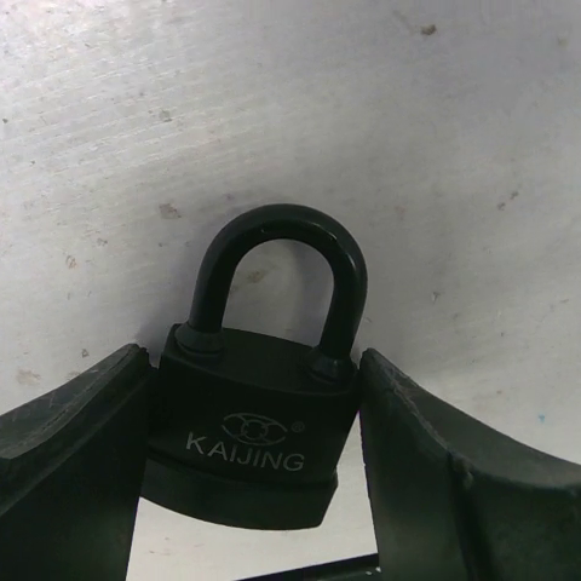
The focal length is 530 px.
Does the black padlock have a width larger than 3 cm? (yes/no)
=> yes
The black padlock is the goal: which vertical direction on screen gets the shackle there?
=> down
